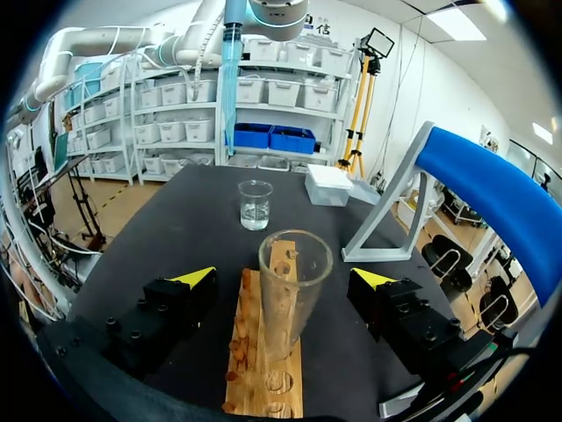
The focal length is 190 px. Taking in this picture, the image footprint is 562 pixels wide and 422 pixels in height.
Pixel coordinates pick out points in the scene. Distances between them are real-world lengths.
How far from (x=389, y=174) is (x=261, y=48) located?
92.18 inches

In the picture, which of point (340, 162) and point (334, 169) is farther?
point (340, 162)

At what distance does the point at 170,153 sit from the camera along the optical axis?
1911mm

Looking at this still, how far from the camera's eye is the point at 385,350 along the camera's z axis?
0.169 m

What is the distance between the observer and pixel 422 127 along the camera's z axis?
0.647ft

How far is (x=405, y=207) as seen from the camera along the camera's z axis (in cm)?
182.9

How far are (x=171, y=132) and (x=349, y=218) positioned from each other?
6.385 feet

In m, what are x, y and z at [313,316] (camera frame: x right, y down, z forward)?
(0.041, 0.155, 0.225)

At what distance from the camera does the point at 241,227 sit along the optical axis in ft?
1.214

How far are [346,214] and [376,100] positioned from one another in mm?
2196

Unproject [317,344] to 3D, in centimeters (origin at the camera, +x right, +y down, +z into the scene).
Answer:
(4.2, 17.7, 18.6)

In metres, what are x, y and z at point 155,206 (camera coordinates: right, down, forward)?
(-0.322, 0.002, 0.382)

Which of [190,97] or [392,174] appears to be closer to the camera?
[190,97]

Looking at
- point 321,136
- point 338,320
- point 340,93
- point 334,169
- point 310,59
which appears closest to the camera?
point 338,320

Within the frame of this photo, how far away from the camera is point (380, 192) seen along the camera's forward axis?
240.6 cm

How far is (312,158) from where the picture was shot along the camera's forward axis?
217.7 cm

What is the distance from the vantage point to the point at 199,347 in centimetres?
15.9

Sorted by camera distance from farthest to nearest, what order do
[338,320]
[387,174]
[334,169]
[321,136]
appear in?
[387,174] > [321,136] > [334,169] > [338,320]

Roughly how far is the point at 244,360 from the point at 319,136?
2290mm

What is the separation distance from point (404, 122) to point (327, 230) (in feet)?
8.357

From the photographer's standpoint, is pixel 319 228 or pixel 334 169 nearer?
pixel 319 228

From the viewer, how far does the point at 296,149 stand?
165.3 cm

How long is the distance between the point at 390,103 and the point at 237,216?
249.4 cm
